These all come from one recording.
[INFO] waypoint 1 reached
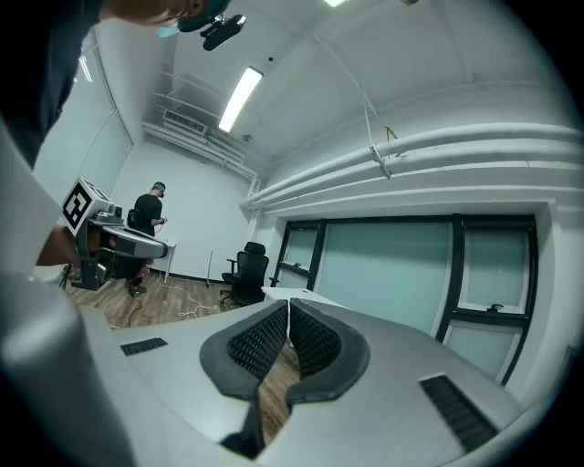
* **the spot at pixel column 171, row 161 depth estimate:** 2.24 meters
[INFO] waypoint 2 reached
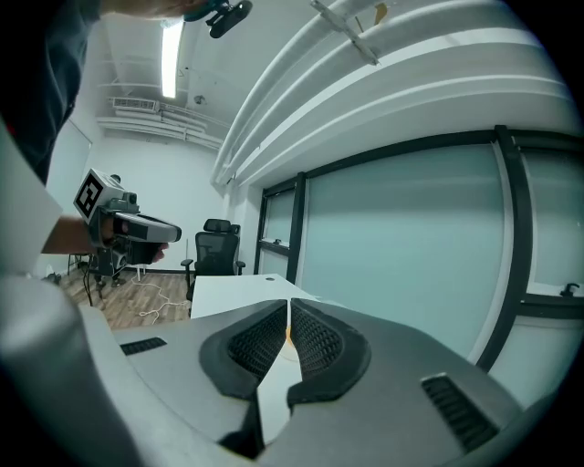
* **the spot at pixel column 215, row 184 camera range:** 2.69 meters
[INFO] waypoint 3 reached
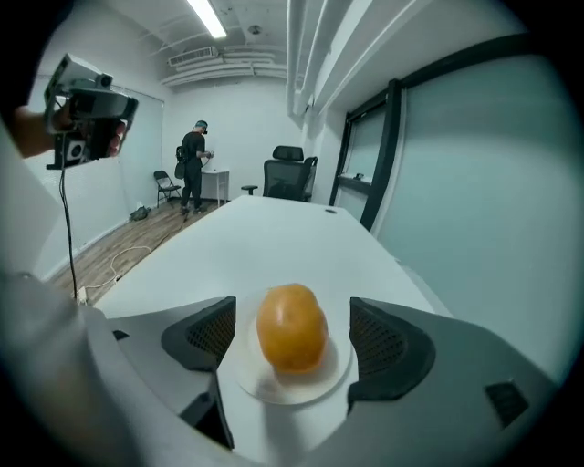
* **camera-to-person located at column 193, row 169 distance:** 1.91 meters
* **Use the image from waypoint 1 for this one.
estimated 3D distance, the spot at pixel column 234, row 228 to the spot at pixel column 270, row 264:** 1.34 meters
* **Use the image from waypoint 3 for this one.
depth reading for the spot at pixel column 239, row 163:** 2.62 meters
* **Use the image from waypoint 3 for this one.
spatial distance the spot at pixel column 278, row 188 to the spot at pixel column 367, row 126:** 1.20 meters
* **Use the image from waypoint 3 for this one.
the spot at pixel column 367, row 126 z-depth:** 1.13 meters
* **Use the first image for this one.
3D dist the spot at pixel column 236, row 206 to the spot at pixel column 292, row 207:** 1.56 meters
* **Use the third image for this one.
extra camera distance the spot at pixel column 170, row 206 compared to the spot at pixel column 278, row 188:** 0.85 meters
